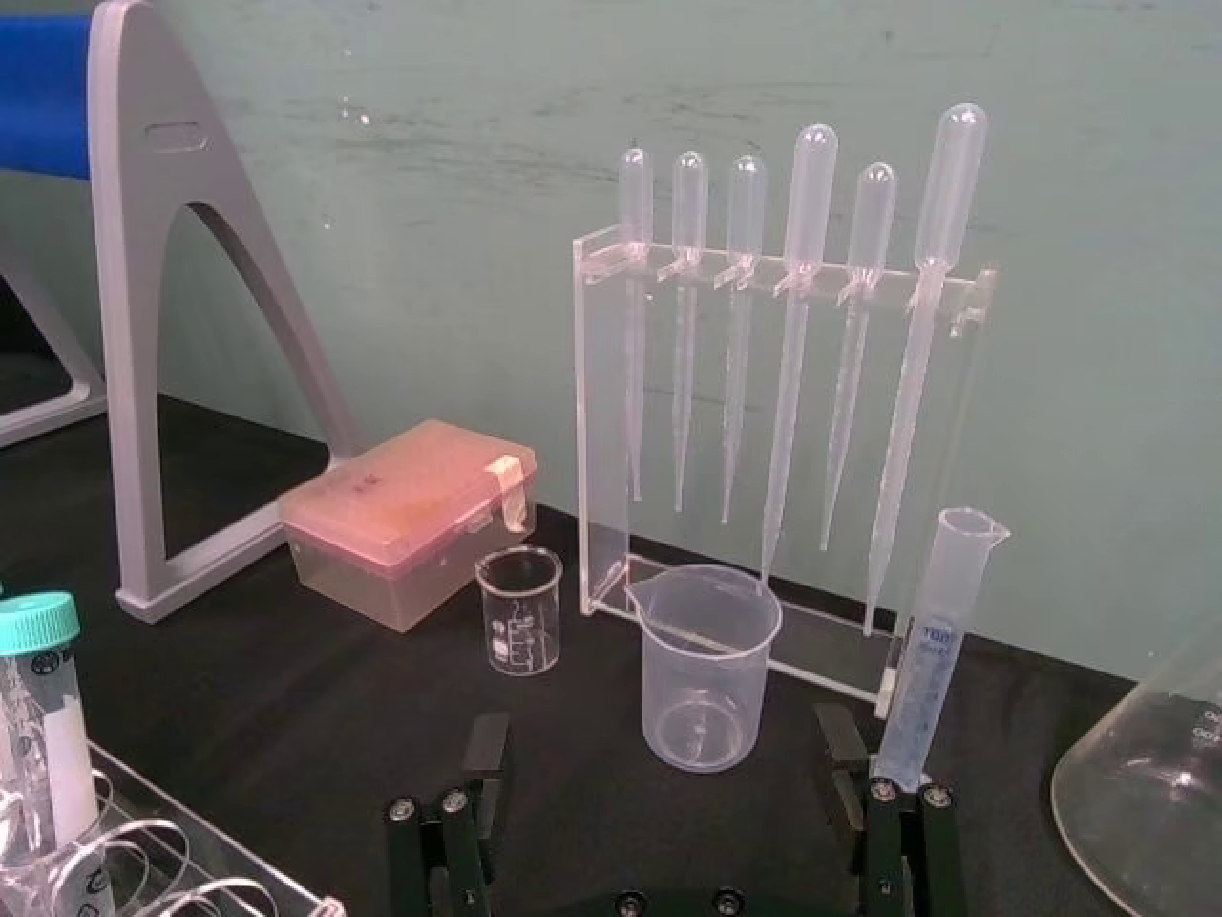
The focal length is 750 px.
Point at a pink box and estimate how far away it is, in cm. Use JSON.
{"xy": [388, 530], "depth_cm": 36.1}
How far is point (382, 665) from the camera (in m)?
0.357
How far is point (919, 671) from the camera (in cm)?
25.3
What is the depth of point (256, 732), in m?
0.322
